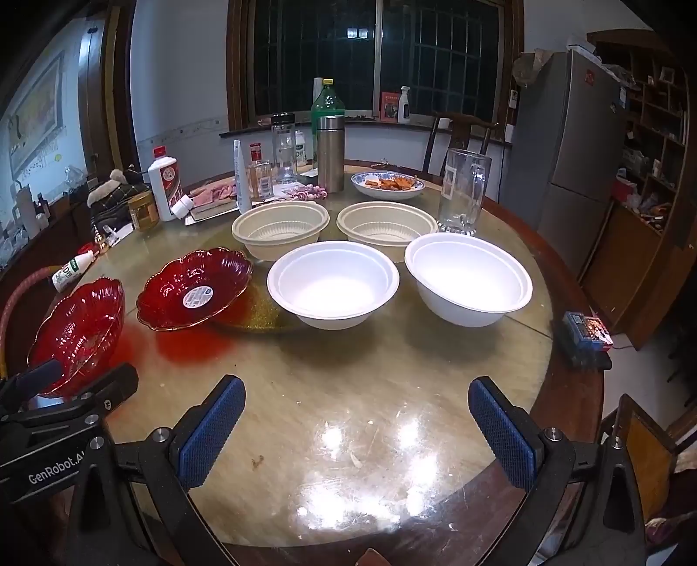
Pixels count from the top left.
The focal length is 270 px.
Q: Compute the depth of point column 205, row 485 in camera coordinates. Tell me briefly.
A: Estimated at 0.169 m.
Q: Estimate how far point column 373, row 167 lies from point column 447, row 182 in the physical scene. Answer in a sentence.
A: I'd say 0.553 m.
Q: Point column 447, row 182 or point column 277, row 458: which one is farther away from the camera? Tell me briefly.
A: Probably point column 447, row 182.
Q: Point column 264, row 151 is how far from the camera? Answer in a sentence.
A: I'd estimate 1.474 m.
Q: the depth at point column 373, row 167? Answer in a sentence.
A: It's about 0.885 m away.
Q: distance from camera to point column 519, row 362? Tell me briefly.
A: About 0.280 m from the camera.
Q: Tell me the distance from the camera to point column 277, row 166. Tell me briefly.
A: About 0.649 m from the camera.
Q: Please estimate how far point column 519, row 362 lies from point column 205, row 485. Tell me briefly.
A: Estimated: 0.365 m.
